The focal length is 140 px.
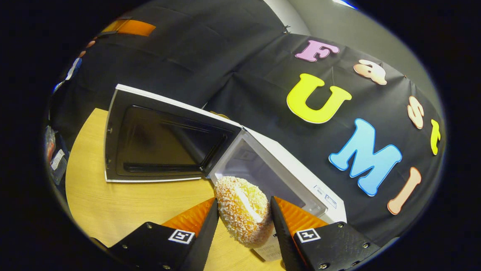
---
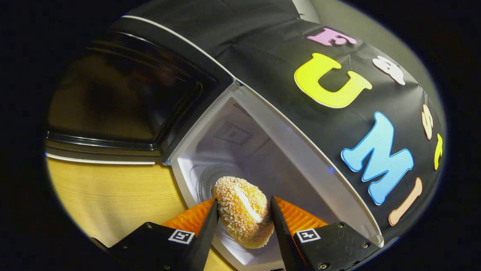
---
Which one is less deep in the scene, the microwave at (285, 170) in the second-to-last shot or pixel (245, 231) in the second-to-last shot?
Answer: Pixel (245, 231) in the second-to-last shot.
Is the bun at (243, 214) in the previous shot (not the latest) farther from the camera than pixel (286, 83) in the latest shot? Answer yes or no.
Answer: No.
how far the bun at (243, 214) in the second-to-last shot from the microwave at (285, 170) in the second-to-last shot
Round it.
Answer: 7 in.
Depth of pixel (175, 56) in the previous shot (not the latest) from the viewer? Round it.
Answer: 36 in.
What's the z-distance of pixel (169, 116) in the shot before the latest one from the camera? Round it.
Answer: 8 in.
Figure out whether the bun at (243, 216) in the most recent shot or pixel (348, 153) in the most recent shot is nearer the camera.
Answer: The bun at (243, 216) in the most recent shot.
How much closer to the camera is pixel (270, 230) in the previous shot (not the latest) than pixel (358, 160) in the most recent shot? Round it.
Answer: 9 in.
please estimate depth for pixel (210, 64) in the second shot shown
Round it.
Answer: 6 in.
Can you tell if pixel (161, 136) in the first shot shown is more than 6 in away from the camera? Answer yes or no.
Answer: Yes.
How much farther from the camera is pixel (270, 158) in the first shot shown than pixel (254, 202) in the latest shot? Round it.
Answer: 7 in.
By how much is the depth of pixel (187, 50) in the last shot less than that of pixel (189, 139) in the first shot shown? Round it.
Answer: 7 in.
